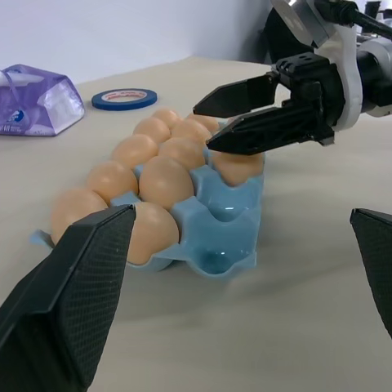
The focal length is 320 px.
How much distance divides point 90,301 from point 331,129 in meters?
0.202

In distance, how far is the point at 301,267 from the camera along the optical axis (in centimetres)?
21.5

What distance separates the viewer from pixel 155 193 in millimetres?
220

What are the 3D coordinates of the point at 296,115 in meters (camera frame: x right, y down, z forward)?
(0.066, -0.053, 0.207)

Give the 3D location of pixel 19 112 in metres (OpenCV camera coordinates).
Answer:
(-0.233, -0.111, 0.443)

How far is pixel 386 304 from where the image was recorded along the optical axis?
0.078 meters

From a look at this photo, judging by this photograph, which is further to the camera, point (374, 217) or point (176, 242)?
point (176, 242)

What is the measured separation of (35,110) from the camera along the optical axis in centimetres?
43.8

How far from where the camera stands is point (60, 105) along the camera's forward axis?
0.455 meters

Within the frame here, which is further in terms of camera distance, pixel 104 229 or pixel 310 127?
pixel 310 127

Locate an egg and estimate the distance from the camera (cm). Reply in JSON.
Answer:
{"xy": [235, 165], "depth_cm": 24.1}

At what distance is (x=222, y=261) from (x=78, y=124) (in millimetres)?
382

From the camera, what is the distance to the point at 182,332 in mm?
178

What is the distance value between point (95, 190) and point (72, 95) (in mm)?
313

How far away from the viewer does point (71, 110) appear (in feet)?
1.558

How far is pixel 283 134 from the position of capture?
21.2 cm
